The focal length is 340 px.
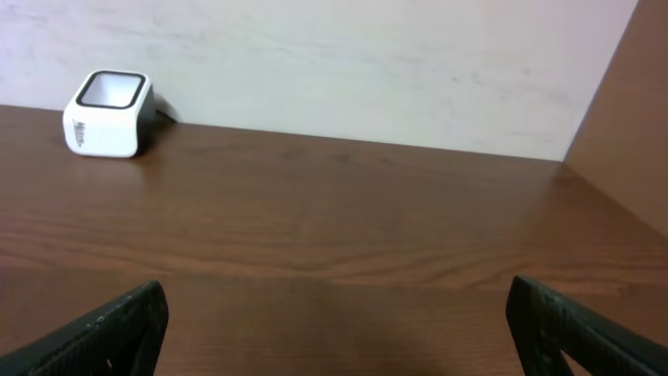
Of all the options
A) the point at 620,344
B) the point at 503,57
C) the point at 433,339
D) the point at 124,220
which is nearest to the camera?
the point at 620,344

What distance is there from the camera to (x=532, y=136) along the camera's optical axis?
0.639 m

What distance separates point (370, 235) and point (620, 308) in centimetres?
26.3

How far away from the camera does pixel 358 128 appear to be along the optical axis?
0.614m

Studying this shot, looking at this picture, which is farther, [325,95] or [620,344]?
[325,95]

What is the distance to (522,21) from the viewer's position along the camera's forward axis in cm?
53.4

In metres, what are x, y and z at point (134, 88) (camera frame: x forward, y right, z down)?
(0.477, -0.279, -0.139)

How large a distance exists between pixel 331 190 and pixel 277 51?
249mm

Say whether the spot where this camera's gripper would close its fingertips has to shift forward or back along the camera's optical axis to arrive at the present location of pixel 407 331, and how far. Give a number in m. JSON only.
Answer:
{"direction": "forward", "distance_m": 0.191}

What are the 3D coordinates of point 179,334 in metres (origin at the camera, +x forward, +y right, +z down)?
(0.256, -0.116, 0.113)

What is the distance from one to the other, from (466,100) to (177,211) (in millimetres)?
497

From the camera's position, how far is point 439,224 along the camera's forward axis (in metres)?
0.430

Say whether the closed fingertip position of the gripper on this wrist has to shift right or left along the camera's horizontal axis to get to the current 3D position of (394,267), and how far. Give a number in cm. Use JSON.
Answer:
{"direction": "right", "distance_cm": 6.5}

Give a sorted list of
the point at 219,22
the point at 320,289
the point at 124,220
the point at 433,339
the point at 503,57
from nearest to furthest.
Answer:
1. the point at 433,339
2. the point at 320,289
3. the point at 124,220
4. the point at 219,22
5. the point at 503,57

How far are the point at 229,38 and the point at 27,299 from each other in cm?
42.0

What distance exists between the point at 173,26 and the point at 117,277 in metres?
0.393

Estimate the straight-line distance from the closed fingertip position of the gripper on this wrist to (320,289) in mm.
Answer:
226

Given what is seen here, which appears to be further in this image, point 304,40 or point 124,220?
point 304,40

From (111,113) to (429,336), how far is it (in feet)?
1.492

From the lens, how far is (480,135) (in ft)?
2.074

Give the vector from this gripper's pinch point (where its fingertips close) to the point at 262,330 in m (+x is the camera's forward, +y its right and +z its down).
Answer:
(0.174, -0.054, 0.080)

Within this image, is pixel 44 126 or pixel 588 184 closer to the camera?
pixel 44 126

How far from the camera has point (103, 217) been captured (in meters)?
0.358

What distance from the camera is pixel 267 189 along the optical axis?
445 millimetres

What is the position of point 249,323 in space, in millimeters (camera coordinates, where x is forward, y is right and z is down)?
(273, -65, 110)

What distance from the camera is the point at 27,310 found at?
257 mm

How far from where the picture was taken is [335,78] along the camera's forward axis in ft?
1.857
